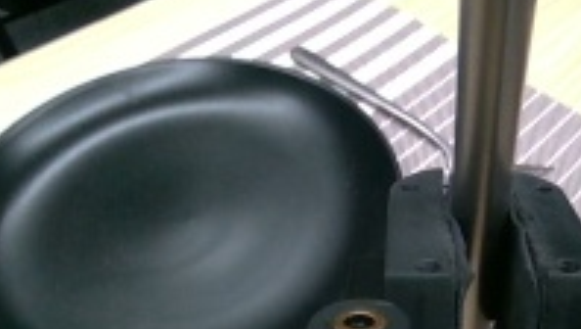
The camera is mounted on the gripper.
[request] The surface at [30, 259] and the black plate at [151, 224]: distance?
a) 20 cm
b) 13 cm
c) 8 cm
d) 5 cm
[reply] d) 5 cm
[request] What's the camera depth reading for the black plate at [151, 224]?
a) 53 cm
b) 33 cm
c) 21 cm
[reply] b) 33 cm
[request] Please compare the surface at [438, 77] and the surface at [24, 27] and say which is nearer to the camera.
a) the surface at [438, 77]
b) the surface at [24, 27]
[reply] a) the surface at [438, 77]
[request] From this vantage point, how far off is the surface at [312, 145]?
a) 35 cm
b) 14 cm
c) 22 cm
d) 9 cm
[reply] a) 35 cm
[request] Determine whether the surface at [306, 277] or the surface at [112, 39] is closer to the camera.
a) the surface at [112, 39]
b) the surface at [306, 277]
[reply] b) the surface at [306, 277]
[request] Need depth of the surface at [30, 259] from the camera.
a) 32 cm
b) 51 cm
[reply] a) 32 cm
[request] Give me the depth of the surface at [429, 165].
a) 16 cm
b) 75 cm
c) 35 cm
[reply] c) 35 cm
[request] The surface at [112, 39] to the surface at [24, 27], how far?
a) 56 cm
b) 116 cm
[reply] b) 116 cm
